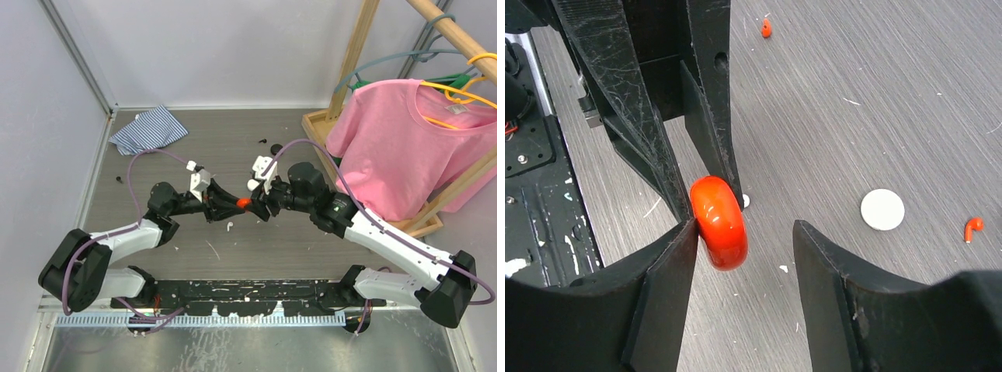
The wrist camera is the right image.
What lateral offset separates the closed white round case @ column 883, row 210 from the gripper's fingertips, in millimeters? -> From here, 159 millimeters to the right.
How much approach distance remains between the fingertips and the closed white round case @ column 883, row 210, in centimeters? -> 12.7 centimeters along the approach axis.
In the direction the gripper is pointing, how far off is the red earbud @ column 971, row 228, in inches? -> Close to 4.5 inches.
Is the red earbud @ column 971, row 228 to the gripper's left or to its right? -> Right, judging by the image.
